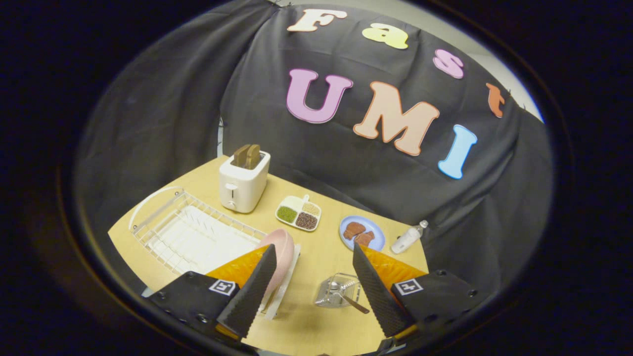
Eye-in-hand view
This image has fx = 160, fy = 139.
Report the point-to-point distance between the spot at pixel <367, 107> and the spot at pixel <368, 127>. I need it in cm.

about 10.9 cm

how far is the spot at pixel <214, 117> from the spot at pixel <327, 229> in real life
I need it in cm.

about 99.0 cm

The spot at pixel <222, 261> is how far from the spot at pixel <231, 257>? I need it in cm.

about 3.3 cm

Which one is closer to the lens, the spot at pixel <214, 117> or the spot at pixel <368, 127>, in this image?

the spot at pixel <368, 127>

Camera distance of the spot at pixel <367, 107>? I need it in cm.

about 62.2 cm

